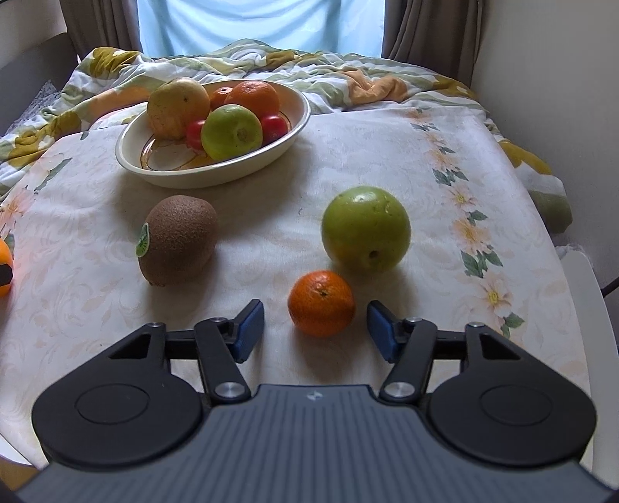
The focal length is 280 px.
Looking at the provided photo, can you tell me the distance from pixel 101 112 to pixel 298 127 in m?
0.871

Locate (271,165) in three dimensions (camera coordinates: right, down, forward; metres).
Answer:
(-0.036, -0.063, 0.246)

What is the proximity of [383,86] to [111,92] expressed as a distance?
869 mm

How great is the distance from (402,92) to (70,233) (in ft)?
2.854

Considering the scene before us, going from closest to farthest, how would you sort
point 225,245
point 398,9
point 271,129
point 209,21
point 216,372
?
point 216,372
point 225,245
point 271,129
point 398,9
point 209,21

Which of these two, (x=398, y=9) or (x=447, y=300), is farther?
(x=398, y=9)

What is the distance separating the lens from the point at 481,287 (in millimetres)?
171

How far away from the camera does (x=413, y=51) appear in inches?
42.05

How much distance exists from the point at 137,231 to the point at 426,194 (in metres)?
0.236

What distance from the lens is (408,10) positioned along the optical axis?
91.2 cm

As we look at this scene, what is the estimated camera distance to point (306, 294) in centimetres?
14.0

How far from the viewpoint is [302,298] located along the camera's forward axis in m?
0.141

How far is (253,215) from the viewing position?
20.8 centimetres

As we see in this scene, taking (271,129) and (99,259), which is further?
(271,129)

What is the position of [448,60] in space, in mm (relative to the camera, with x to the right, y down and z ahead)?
(636, -837, 1059)

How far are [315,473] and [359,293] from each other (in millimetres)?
138

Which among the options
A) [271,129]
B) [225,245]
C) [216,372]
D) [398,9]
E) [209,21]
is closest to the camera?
[216,372]

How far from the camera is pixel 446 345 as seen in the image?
0.269ft

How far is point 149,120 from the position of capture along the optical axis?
0.809ft

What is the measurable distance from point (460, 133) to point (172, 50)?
5.238ft

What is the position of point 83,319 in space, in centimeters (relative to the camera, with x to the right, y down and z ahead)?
(-15.8, 5.6, 14.6)

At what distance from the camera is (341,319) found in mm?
140

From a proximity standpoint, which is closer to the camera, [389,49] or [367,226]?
[367,226]
